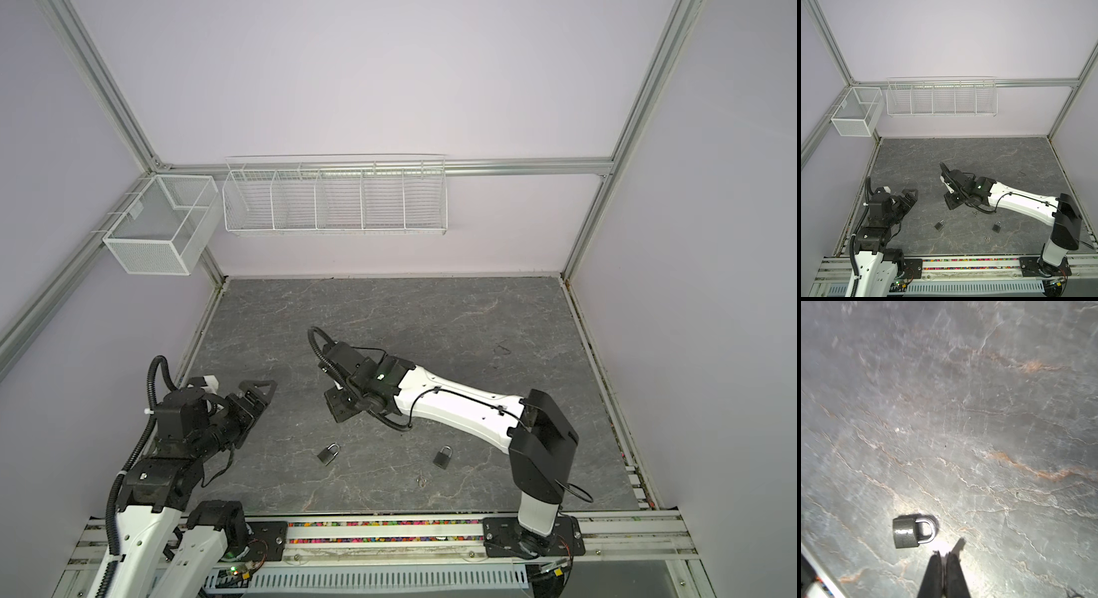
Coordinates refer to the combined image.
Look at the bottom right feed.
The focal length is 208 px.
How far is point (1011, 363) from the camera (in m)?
0.239
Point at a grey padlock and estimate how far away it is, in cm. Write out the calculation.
Position in the image: (910, 531)
Edges: (892, 533), (938, 528)
Apparent size = sqrt((938 - 892)^2 + (533 - 528)^2) = 46 px
Physical size: about 5.3 cm
Depth = focal length * physical size / apparent size = 208 * 5.3 / 46 = 24.0 cm
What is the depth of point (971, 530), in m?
0.234
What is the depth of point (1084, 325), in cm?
22.3
